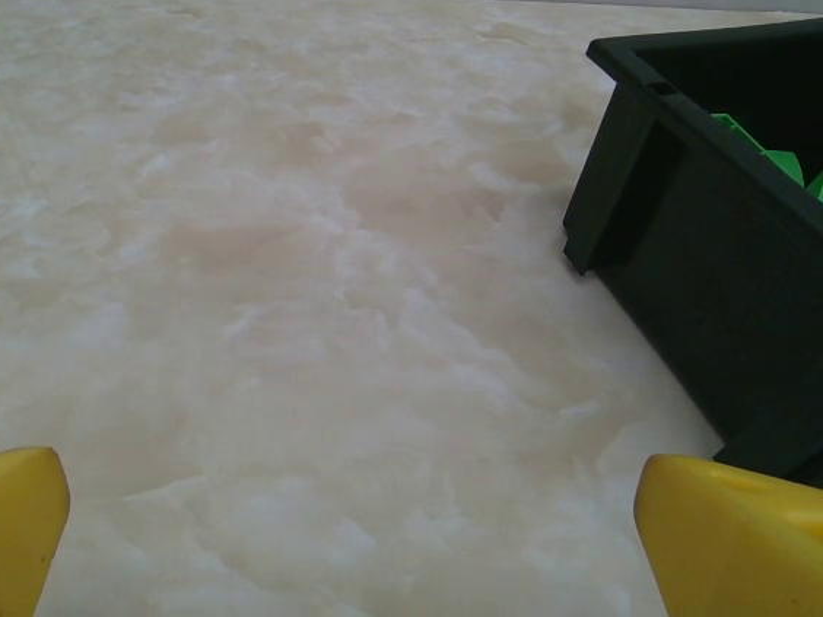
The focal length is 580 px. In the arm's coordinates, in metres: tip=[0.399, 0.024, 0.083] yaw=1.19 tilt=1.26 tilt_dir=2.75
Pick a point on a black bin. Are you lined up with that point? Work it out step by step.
Black bin: at (695, 229)
Going straight down, the gripper lands at: (334, 611)
Error right in the image ~ 0.104 m
Error up in the image ~ 0.089 m
Image right, in the arm's axes = (cos(yaw), sin(yaw)) = (cos(1.19), sin(1.19)) = (0.372, 0.928)
Image up, in the arm's axes = (-sin(yaw), cos(yaw)) = (-0.928, 0.372)
Move = error right * image right + error up * image up = 0.104 * (0.372, 0.928) + 0.089 * (-0.928, 0.372) = (-0.044, 0.130) m
New position = tip + move = (0.399, 0.024) + (-0.044, 0.130) = (0.355, 0.154) m
Length of the move = sqrt((-0.044)**2 + 0.130**2) = 0.137 m
Lined up (within 0.02 m)? 0.137 >= 0.02, so no
